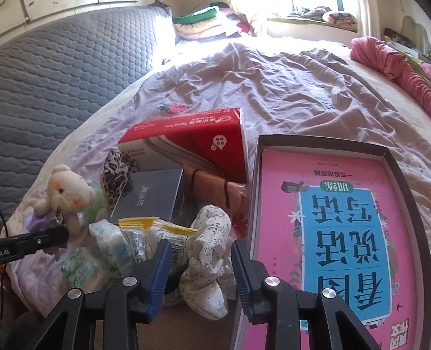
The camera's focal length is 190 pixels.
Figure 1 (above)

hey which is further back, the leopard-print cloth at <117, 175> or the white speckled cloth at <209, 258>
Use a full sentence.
When the leopard-print cloth at <117, 175> and the white speckled cloth at <209, 258> are compared by camera distance, the farther is the leopard-print cloth.
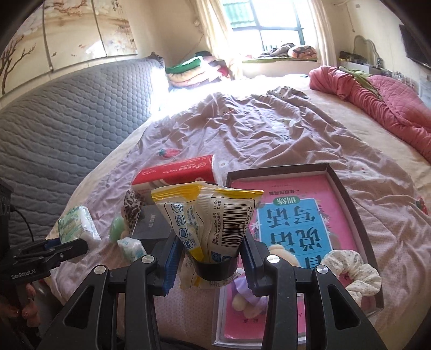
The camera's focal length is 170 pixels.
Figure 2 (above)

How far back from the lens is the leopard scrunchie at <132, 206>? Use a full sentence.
The leopard scrunchie at <132, 206> has a depth from the camera of 10.8 inches.
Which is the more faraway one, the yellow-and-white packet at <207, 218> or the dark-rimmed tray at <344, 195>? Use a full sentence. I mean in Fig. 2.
For the yellow-and-white packet at <207, 218> versus the dark-rimmed tray at <344, 195>, the deeper object is the dark-rimmed tray.
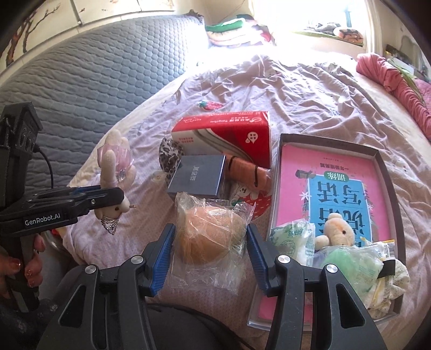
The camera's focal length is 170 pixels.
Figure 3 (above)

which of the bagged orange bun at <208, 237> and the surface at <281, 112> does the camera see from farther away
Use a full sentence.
Ranking the bagged orange bun at <208, 237> and the surface at <281, 112> by depth, the farther comes out as the surface at <281, 112>.
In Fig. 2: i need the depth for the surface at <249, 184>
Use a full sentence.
The distance from the camera to the surface at <249, 184> is 13.0 inches.
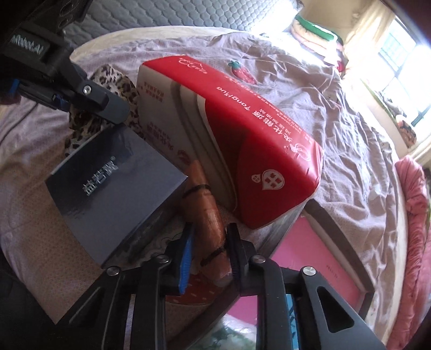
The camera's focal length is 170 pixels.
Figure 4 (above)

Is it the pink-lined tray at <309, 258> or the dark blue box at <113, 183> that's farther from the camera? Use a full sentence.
Ranking the pink-lined tray at <309, 258> and the dark blue box at <113, 183> by depth, the farther comes out as the pink-lined tray.
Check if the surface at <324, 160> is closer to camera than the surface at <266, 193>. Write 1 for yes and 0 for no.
0
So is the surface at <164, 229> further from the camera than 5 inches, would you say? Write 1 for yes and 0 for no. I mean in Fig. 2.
1
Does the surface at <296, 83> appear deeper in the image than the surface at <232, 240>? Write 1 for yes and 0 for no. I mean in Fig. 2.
1
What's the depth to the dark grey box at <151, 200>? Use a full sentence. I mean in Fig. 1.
The camera's distance to the dark grey box at <151, 200> comes out to 7.4 inches.
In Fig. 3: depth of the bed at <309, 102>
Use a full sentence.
The z-distance from the camera to the bed at <309, 102> is 15.4 inches.
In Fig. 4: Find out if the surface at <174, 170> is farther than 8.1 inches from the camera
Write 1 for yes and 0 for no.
0
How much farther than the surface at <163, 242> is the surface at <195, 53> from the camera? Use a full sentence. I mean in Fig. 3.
The distance from the camera to the surface at <195, 53> exceeds that to the surface at <163, 242> by 39.4 inches.
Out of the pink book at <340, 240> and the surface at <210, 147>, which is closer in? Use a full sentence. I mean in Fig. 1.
The nearer to the camera, of the pink book at <340, 240> and the surface at <210, 147>, is the pink book at <340, 240>.
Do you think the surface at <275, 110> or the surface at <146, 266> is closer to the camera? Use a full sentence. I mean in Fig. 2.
Between the surface at <146, 266> and the surface at <275, 110>, the nearer to the camera turns out to be the surface at <146, 266>.
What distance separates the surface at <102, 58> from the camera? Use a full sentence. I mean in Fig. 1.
In camera coordinates, the surface at <102, 58> has a depth of 27.2 inches.
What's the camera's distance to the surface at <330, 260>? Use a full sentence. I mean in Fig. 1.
The surface at <330, 260> appears at a camera distance of 6.1 inches.
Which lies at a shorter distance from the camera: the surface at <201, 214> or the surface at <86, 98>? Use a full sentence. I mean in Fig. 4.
For the surface at <201, 214> versus the surface at <86, 98>, closer to the camera is the surface at <86, 98>.
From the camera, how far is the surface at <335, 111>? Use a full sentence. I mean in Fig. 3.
Measured from the camera, the surface at <335, 111> is 14.0 inches away.
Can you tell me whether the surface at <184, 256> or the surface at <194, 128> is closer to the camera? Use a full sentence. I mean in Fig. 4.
Comparing how far the surface at <184, 256> and the surface at <194, 128> are from the camera, the nearer is the surface at <184, 256>.
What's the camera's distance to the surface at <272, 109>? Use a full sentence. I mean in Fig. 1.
Along the camera's viewing axis, the surface at <272, 109> is 15.4 inches out.
